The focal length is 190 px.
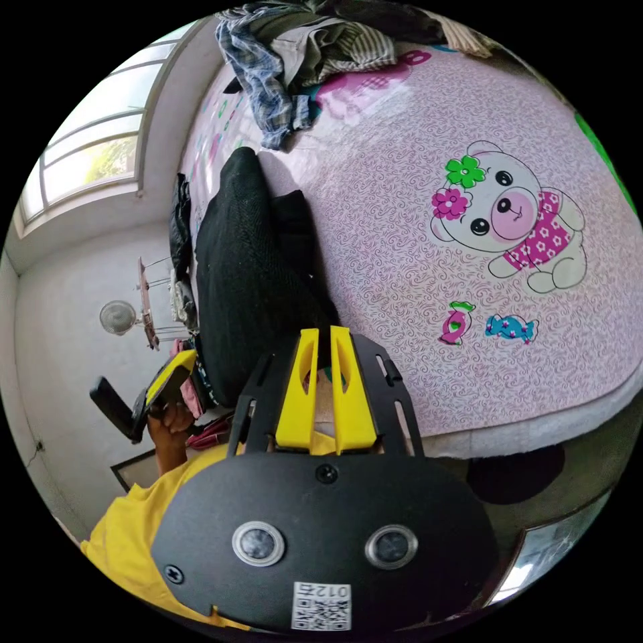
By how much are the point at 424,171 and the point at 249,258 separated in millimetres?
211

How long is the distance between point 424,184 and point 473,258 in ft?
0.277

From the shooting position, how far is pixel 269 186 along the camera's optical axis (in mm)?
280

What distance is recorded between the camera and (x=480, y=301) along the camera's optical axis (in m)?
0.129

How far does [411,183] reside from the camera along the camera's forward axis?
5.50 inches

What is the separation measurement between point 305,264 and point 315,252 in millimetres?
32

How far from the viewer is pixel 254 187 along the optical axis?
0.718 feet

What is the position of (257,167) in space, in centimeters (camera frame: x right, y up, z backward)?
(-11.5, 28.2, -24.8)

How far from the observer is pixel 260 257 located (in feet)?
0.652

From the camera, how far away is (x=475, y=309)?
134 millimetres

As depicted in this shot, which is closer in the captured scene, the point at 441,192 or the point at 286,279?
the point at 441,192

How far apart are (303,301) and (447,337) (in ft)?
0.515

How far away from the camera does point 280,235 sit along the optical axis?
0.708 ft

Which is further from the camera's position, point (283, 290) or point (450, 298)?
point (283, 290)

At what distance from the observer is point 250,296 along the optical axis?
21.6 cm

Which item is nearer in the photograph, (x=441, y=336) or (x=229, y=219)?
(x=441, y=336)

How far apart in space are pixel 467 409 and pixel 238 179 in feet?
1.423

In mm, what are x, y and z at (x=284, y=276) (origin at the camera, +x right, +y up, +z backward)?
(-43, 57, -203)

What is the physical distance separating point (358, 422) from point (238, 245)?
0.233 meters

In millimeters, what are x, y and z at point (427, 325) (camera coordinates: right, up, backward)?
(105, 2, -171)

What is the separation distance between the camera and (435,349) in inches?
6.65
